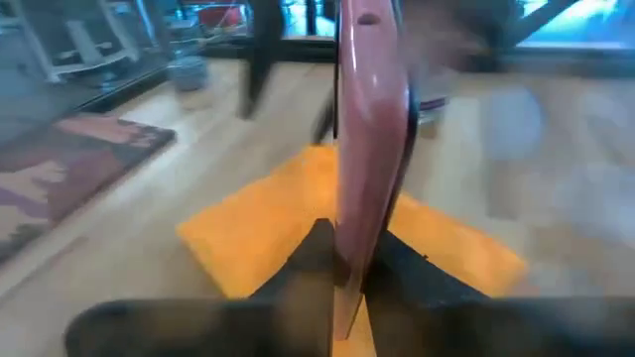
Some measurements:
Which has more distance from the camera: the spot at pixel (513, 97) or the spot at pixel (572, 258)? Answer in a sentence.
The spot at pixel (513, 97) is further away.
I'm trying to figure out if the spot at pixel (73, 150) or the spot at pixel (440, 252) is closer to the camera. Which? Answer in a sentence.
The spot at pixel (440, 252) is nearer the lens.
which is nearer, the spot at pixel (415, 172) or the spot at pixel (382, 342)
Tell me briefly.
the spot at pixel (382, 342)
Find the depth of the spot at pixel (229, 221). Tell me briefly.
Roughly 0.248 m from the viewpoint.
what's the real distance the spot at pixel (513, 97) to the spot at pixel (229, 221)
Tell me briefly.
Roughly 0.413 m in a straight line.
